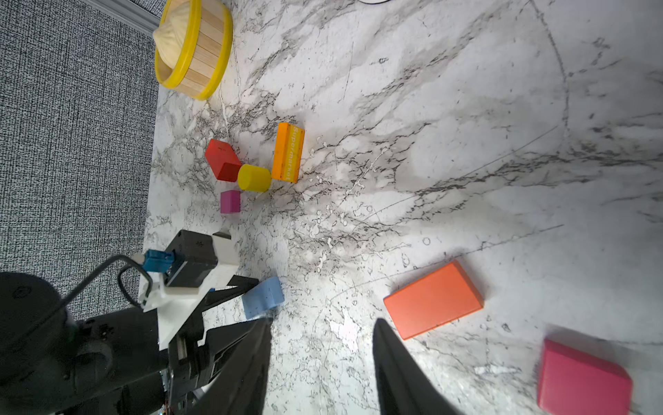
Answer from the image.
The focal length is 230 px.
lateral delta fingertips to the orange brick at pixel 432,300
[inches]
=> 3 in right.
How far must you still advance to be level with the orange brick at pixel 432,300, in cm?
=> 5 cm.
